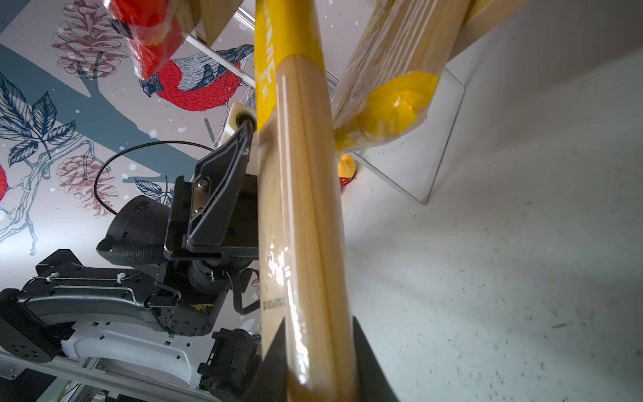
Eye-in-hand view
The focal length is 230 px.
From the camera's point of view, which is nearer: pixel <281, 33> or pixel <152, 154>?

pixel <281, 33>

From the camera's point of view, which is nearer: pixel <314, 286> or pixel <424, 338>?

pixel <314, 286>

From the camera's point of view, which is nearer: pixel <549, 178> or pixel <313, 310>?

pixel <313, 310>

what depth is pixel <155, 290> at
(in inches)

10.1

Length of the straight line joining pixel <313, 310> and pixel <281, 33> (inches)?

4.3

